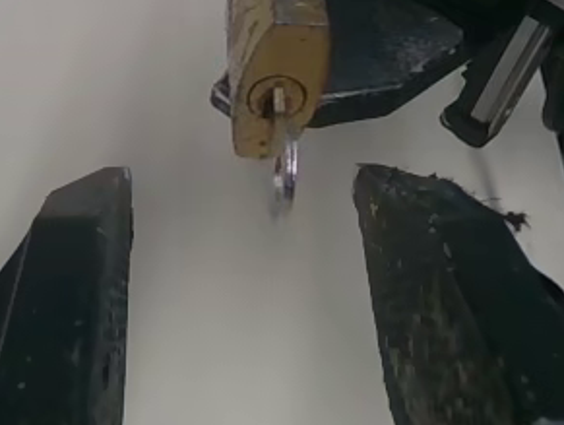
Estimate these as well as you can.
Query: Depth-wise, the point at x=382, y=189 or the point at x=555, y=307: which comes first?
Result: point at x=555, y=307
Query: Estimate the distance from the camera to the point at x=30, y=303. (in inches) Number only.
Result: 2.7
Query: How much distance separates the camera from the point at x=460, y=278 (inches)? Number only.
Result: 2.9
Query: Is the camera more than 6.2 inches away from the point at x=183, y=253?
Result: yes
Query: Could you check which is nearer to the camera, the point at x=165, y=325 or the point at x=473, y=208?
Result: point at x=473, y=208
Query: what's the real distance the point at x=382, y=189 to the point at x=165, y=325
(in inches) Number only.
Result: 5.1
